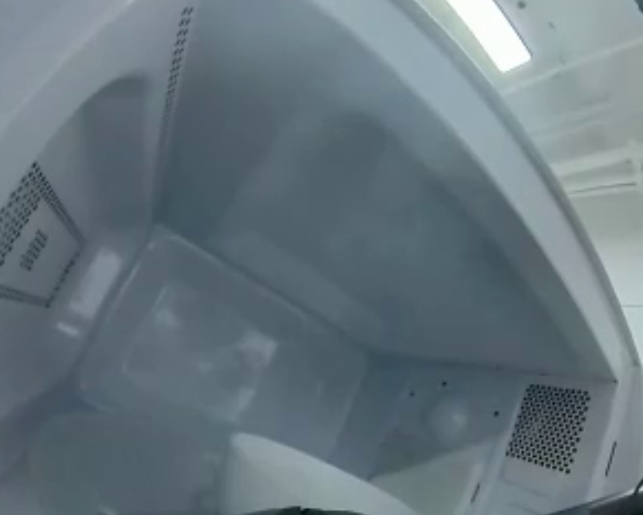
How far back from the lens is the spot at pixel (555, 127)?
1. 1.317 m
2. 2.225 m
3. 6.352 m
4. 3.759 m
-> 2
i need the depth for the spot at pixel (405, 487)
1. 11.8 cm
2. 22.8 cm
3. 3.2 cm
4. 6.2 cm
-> 2
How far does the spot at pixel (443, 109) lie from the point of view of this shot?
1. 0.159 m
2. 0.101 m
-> 2
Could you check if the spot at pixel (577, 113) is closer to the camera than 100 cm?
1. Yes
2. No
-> 2
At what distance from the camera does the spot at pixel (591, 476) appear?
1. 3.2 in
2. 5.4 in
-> 2
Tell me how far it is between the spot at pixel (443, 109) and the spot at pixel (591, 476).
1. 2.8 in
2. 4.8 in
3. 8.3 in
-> 3
